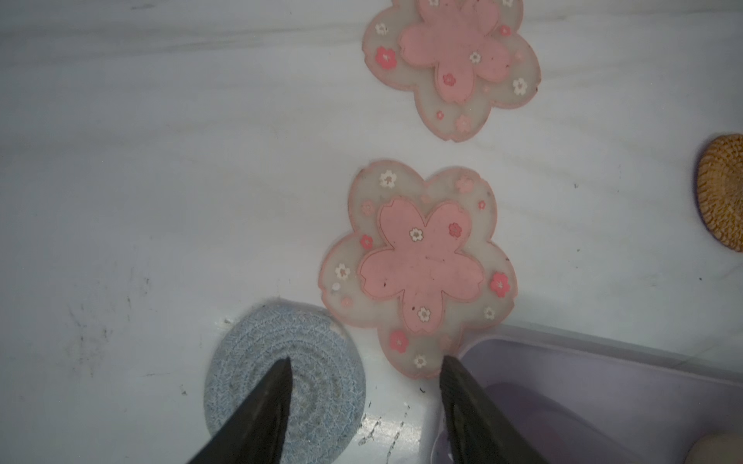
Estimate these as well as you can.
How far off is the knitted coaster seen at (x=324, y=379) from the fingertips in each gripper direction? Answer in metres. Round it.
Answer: 0.03 meters to the left, 0.09 meters down and 0.06 meters forward
